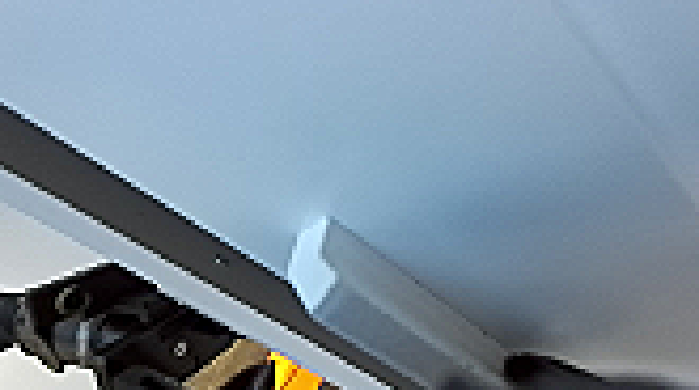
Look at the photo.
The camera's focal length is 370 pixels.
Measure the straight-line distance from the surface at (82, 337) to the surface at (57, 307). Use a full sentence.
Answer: The real-world distance between the surface at (82, 337) and the surface at (57, 307) is approximately 2.9 cm.
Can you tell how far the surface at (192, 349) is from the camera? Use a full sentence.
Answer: The range from the camera to the surface at (192, 349) is 26.4 cm.
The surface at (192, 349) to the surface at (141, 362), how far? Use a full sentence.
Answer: The straight-line distance between the surface at (192, 349) and the surface at (141, 362) is 3.4 cm.
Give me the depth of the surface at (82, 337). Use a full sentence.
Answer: The surface at (82, 337) sits 25.3 cm from the camera.
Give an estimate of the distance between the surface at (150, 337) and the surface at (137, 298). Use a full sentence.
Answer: The distance separating the surface at (150, 337) and the surface at (137, 298) is roughly 3.8 cm.
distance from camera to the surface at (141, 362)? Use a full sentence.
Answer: Along the camera's viewing axis, the surface at (141, 362) is 24.1 cm out.
